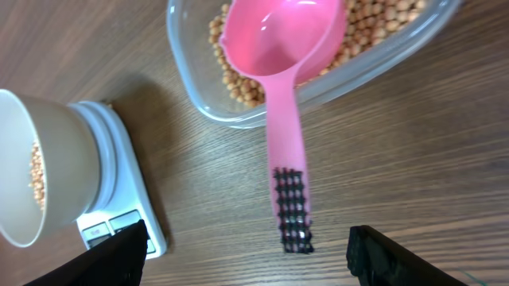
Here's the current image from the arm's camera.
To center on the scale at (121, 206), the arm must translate left.
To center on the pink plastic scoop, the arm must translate right.
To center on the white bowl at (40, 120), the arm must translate left.
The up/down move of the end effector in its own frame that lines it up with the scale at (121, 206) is 13cm down.
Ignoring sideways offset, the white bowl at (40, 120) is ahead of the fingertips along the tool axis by 15cm.
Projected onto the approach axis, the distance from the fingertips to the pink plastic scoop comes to 11cm.
